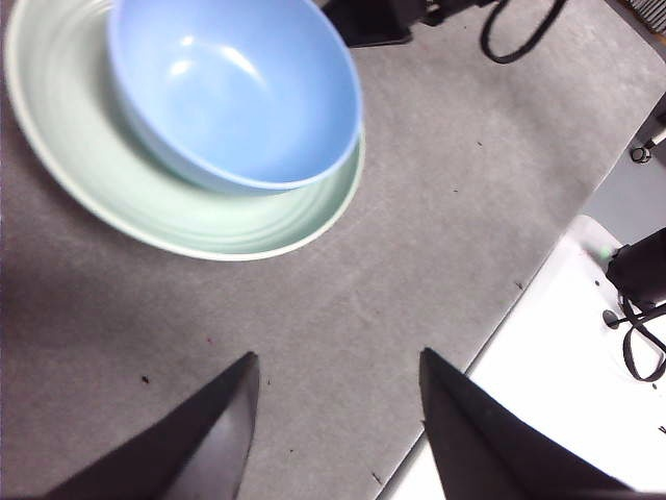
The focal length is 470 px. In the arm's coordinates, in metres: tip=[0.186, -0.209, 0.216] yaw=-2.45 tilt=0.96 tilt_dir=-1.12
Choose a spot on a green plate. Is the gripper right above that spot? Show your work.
Green plate: at (209, 223)
Where the gripper would land: (234, 467)
Gap right in the image ≈ -0.038 m
Gap up in the image ≈ 0.145 m
Image right, in the arm's axes = (cos(yaw), sin(yaw)) = (cos(-2.45), sin(-2.45)) = (-0.770, -0.638)
Image up, in the arm's axes = (-sin(yaw), cos(yaw)) = (0.638, -0.770)
Move = gap right × image right + gap up × image up = -0.038 × (-0.770, -0.638) + 0.145 × (0.638, -0.770) = (0.122, -0.087) m
New position = tip + move = (0.186, -0.209) + (0.122, -0.087) = (0.308, -0.296) m
Length of the move = √(0.122² + (-0.087)²) = 0.150 m
Lined up (within 0.02 m)? 0.150 ≥ 0.02, so no
